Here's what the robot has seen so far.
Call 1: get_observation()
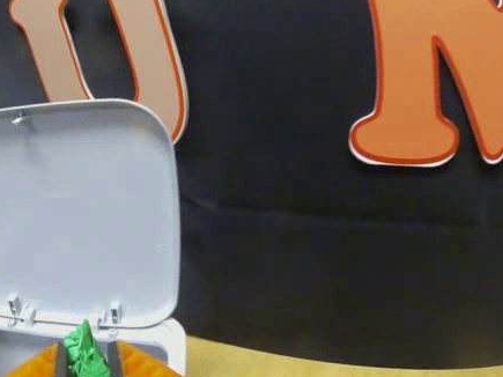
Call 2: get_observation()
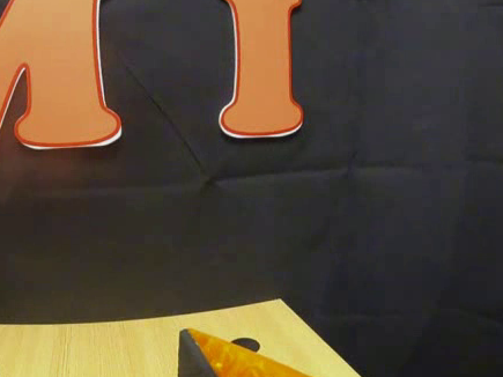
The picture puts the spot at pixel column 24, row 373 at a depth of 17 inches.
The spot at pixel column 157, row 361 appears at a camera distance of 21 inches.
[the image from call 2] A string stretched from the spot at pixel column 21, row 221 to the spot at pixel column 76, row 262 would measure 5 inches.
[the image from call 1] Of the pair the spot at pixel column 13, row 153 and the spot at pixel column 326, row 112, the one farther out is the spot at pixel column 326, row 112.
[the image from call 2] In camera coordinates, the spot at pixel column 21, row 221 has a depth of 19 inches.
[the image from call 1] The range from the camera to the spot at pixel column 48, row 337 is 10 inches.
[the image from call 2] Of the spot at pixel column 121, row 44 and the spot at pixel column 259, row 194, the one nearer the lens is the spot at pixel column 121, row 44.
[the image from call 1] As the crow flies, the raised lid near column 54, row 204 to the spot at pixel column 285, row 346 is 17 inches.
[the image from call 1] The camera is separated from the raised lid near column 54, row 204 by 9 inches.
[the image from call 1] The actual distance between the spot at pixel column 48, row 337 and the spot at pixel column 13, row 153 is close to 7 inches.
